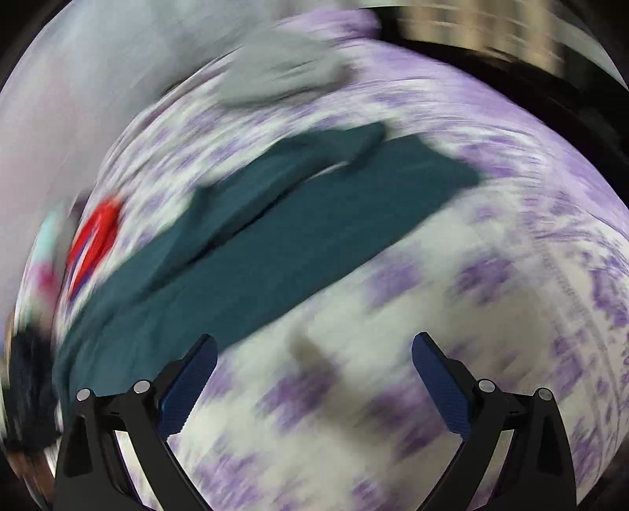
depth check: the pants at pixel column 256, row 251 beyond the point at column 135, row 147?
No
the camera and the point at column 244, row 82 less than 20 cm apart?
No
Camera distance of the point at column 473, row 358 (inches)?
4.8
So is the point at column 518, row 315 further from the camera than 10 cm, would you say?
Yes
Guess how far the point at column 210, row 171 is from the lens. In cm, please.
33.0
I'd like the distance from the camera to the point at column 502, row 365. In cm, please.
11.1
